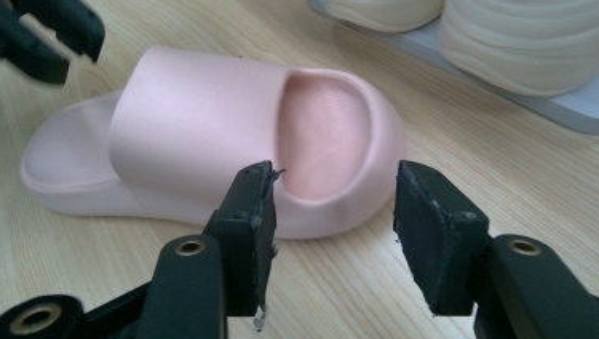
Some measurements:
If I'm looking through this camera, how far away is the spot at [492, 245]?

6.9 centimetres

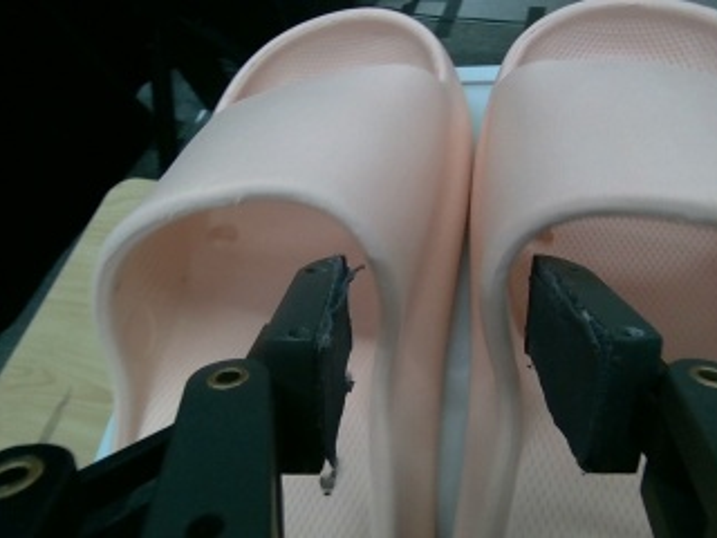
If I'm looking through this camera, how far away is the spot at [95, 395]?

39.9 centimetres

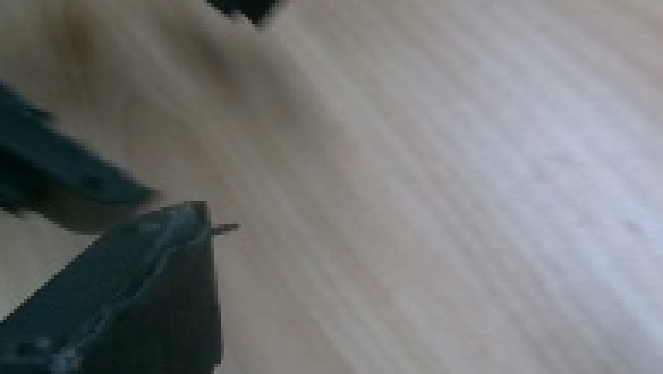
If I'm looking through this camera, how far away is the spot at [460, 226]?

17.4 centimetres

